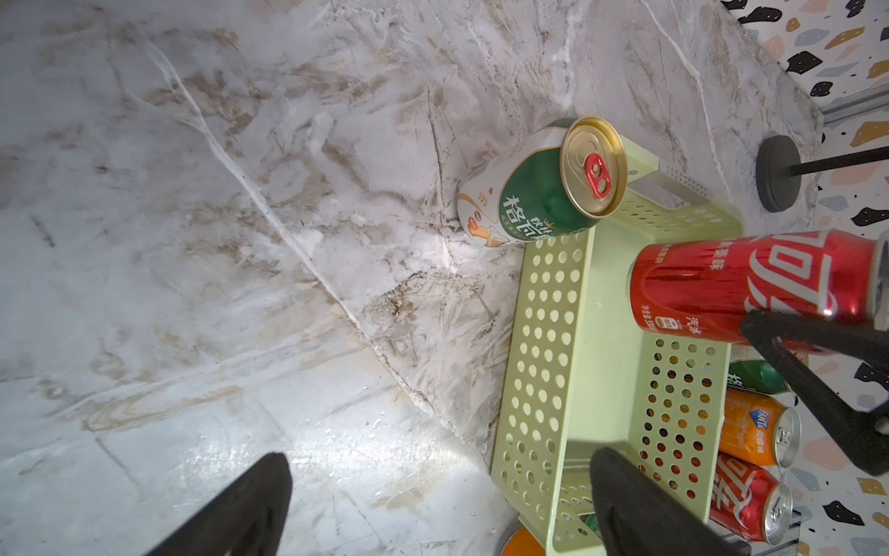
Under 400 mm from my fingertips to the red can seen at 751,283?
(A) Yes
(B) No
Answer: A
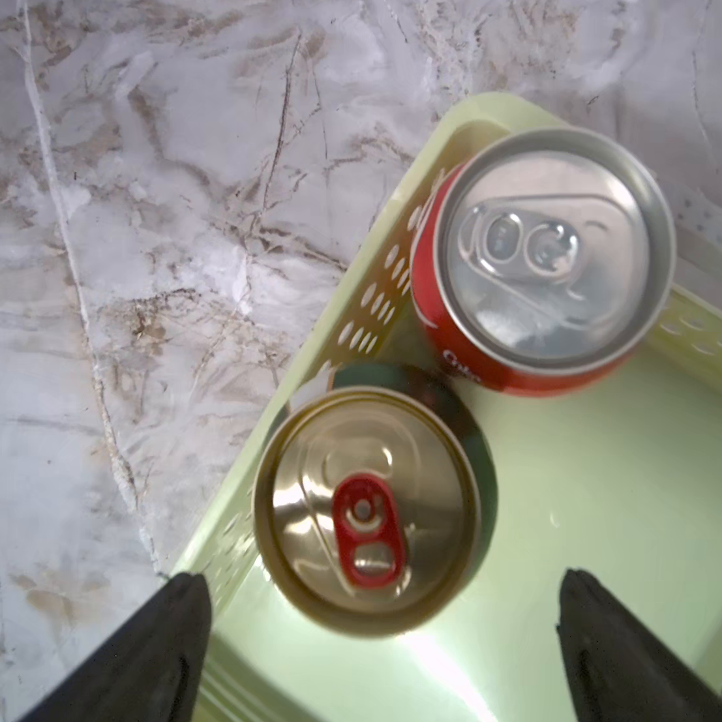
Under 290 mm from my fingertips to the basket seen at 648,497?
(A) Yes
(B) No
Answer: A
